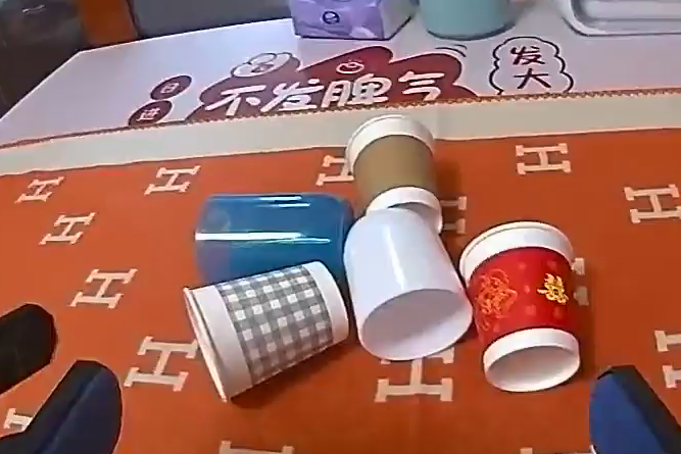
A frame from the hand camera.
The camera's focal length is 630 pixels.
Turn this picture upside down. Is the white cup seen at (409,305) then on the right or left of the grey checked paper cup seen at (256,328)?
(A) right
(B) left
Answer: (B) left
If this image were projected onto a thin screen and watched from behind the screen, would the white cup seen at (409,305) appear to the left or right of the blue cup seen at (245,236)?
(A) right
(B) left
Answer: (B) left
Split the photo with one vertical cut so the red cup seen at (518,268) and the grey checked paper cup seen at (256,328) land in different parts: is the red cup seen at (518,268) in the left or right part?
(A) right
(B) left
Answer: (A) right
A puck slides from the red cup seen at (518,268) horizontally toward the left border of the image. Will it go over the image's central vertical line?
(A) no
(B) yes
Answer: (B) yes
